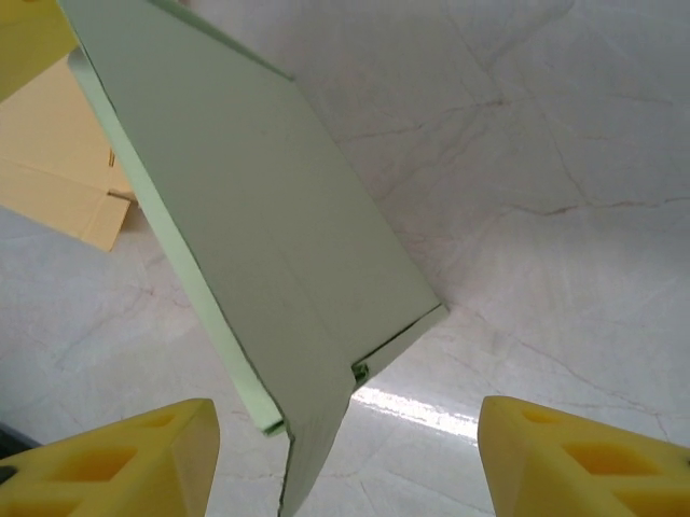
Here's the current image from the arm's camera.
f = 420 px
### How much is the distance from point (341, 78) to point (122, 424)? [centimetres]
around 19.0 centimetres

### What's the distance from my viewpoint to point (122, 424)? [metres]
around 0.077 metres

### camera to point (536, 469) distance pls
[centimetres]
around 6.6 centimetres

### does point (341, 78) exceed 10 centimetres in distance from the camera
yes

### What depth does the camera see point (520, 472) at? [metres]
around 0.072 metres

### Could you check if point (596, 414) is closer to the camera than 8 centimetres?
no

